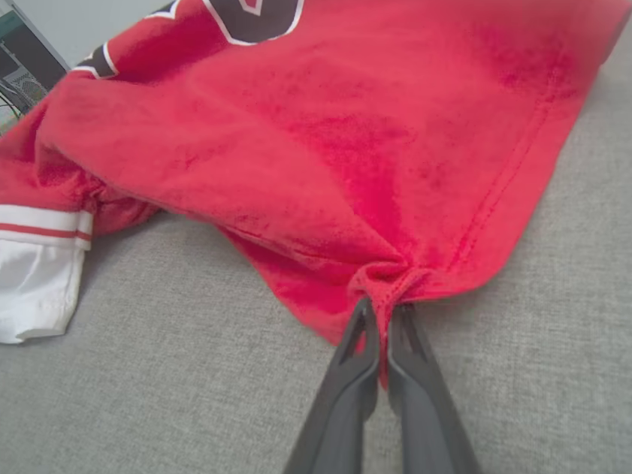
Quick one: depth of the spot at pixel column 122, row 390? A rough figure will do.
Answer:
about 15 centimetres
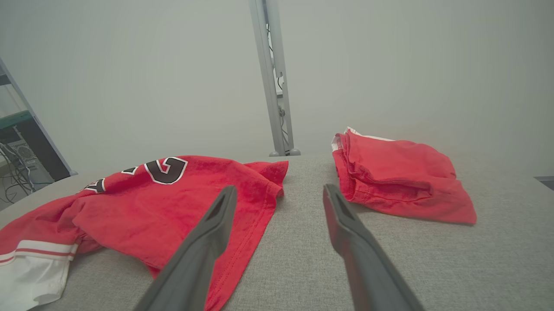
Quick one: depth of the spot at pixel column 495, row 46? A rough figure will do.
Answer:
about 54 centimetres
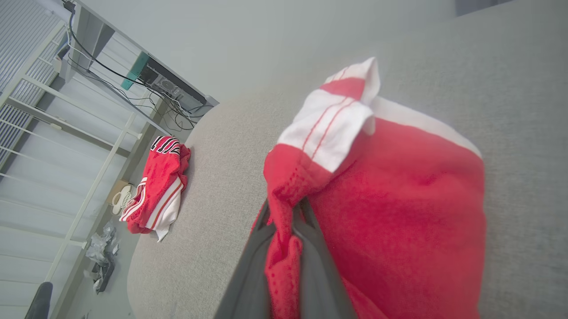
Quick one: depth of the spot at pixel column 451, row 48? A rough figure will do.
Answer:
about 21 centimetres
